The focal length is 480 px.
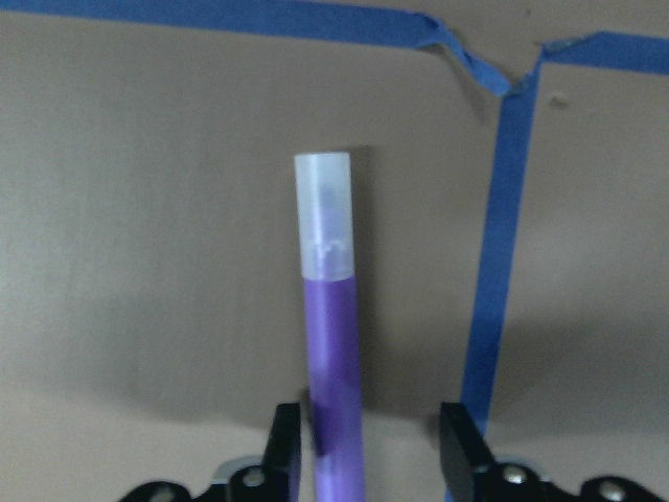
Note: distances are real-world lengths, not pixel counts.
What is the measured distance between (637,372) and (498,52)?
10.9cm

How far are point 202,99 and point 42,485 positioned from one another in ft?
0.449

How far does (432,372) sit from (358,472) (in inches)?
1.51

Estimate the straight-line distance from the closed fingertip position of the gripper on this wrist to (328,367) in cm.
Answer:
3.3

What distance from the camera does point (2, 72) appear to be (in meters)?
0.139

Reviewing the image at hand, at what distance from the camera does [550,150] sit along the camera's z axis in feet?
0.467

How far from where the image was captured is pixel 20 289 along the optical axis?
0.149 m

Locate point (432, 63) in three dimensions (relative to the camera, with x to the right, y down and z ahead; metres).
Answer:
(0.027, -0.054, 0.138)

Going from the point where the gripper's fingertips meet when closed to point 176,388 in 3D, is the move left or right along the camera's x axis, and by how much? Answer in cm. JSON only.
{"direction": "left", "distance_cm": 6.4}

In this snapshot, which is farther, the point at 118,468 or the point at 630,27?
the point at 118,468

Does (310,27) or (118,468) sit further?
(118,468)

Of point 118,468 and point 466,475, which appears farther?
point 118,468

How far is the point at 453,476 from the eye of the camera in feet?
0.448

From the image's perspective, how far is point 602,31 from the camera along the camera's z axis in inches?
5.40

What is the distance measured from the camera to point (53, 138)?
142 millimetres

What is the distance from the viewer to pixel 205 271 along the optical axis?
0.148m

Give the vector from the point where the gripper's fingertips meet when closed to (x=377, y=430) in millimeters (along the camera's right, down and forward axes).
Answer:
(1, 0, -4)

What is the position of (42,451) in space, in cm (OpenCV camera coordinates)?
(-9.7, 6.6, 15.7)

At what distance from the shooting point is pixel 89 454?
15.8cm

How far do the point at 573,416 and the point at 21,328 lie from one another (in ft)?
0.583

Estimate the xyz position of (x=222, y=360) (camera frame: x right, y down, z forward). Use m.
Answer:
(-0.037, 0.035, 0.153)

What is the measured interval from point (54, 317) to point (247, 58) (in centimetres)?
9.9

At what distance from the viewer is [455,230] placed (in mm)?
146

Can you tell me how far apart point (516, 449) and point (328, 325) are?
3.00 inches
